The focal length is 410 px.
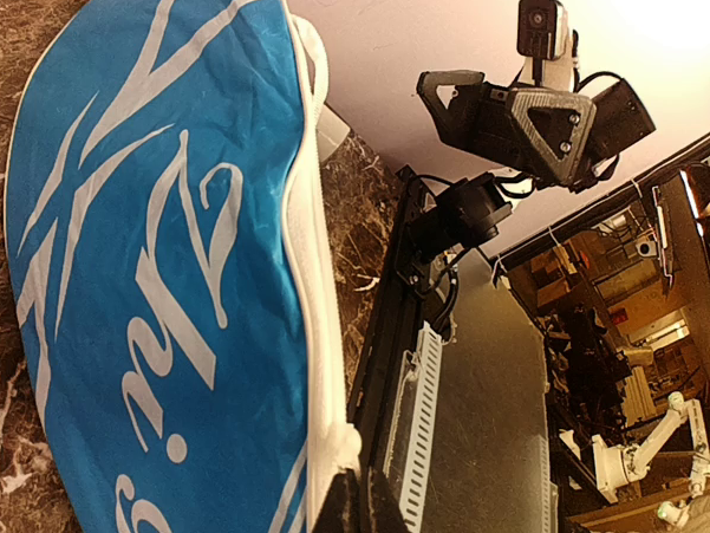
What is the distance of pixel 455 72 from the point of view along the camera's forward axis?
0.870ft

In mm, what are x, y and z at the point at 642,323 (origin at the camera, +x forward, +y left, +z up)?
(3808, -3283, -634)

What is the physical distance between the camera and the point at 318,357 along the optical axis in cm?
11.8

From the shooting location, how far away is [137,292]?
0.17 metres

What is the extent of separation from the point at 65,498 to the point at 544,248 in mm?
838

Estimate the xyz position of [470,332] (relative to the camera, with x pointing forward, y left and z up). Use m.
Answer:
(0.615, -0.182, -0.103)

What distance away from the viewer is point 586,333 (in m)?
3.18

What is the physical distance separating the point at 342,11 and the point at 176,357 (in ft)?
2.15

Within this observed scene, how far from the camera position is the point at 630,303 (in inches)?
151.11

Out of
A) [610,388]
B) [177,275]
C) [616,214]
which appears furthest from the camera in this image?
[610,388]

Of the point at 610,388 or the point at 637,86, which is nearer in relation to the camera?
the point at 637,86

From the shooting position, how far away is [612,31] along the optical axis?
0.52 meters

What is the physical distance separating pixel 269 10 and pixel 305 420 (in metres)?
0.18

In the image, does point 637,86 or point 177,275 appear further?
point 637,86

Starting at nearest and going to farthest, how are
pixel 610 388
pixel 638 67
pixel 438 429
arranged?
1. pixel 438 429
2. pixel 638 67
3. pixel 610 388

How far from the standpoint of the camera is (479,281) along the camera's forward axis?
0.74 metres

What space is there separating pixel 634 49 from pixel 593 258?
164.35 inches

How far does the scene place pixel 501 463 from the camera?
50.5cm

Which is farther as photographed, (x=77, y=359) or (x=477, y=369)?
(x=477, y=369)

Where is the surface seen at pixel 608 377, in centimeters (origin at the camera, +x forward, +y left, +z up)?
(304.6, -227.3, -98.2)

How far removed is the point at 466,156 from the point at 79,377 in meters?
0.71

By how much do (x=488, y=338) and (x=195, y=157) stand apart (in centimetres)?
59.9

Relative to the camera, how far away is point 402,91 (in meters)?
0.68
